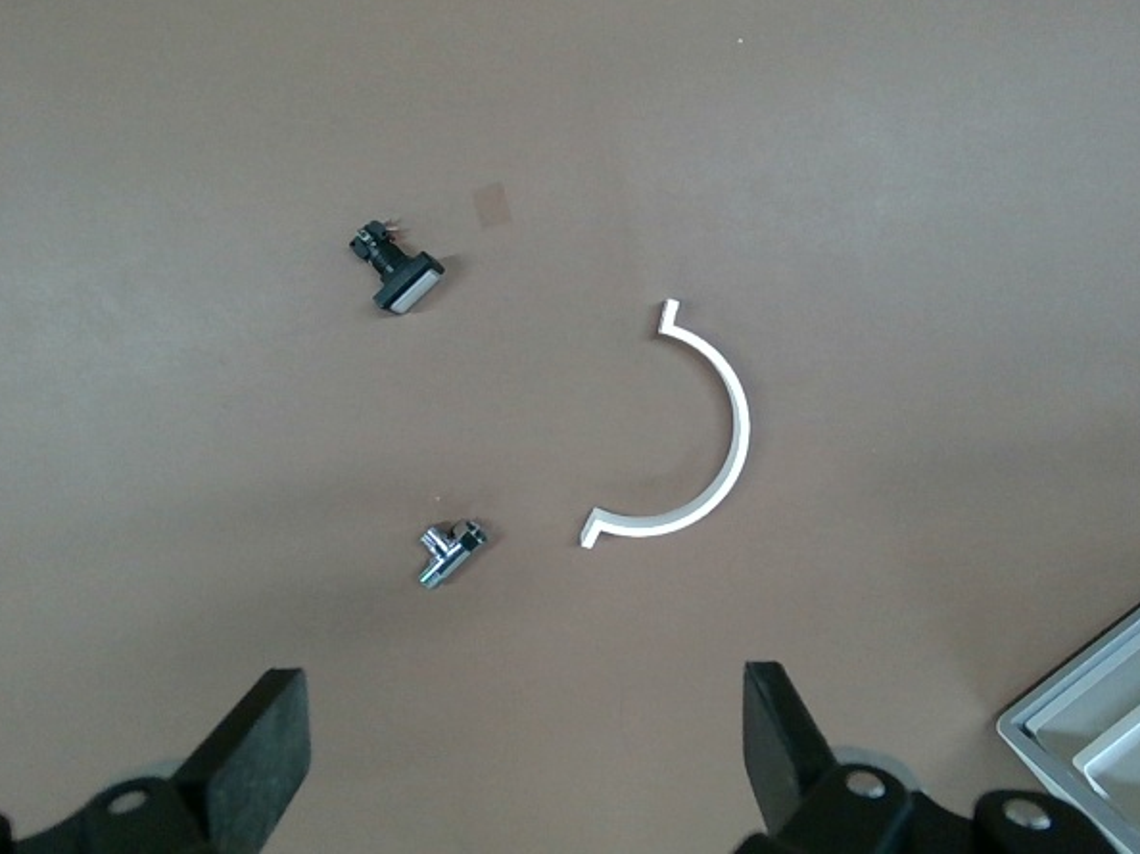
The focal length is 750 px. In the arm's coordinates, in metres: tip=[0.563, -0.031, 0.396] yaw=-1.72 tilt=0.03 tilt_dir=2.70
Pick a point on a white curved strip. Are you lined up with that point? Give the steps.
White curved strip: pixel (601, 522)
Where the gripper would land: (567, 422)
Gap right in the image ≈ 0.024 m
Gap up in the image ≈ -0.072 m
Image right, in the arm's axes = (cos(yaw), sin(yaw)) = (cos(-1.72), sin(-1.72)) = (-0.149, -0.989)
Image up, in the arm's axes = (-sin(yaw), cos(yaw)) = (0.989, -0.149)
Move = gap right × image right + gap up × image up = 0.024 × (-0.149, -0.989) + (-0.072) × (0.989, -0.149) = (-0.075, -0.013) m
Goal = tip + move = (0.563, -0.031) + (-0.075, -0.013) = (0.488, -0.044) m
Length of the move = √((-0.075)² + (-0.013)²) = 0.076 m
Lined up (within 0.02 m)? 0.076 ≥ 0.02, so no
